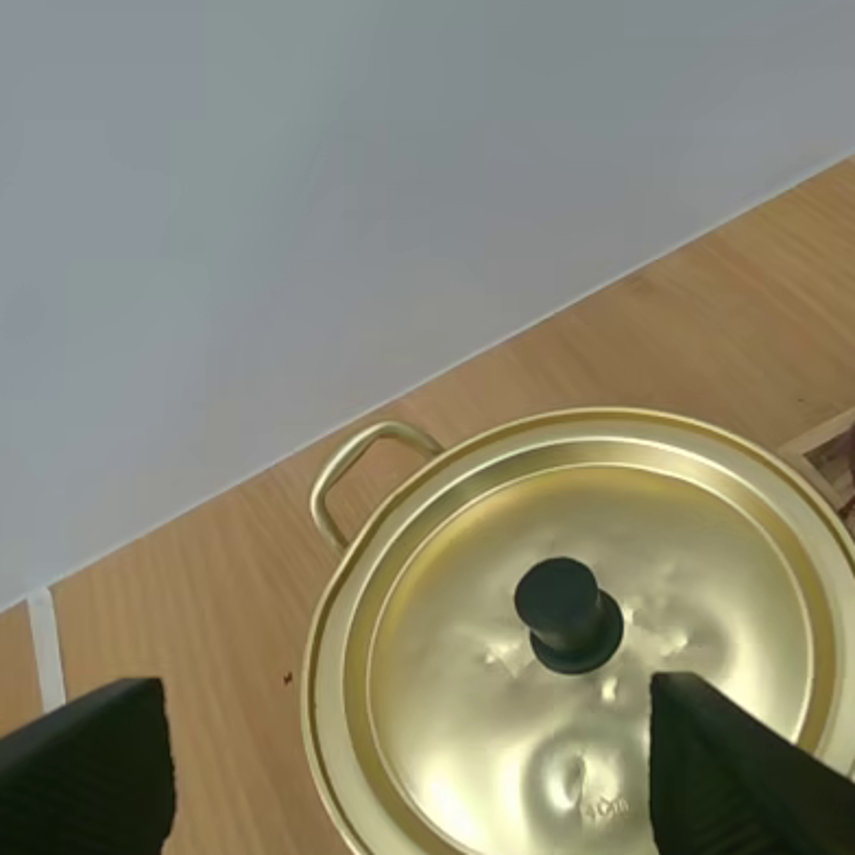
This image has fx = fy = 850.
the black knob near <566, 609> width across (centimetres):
2
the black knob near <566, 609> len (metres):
0.03
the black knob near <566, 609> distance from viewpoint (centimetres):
23
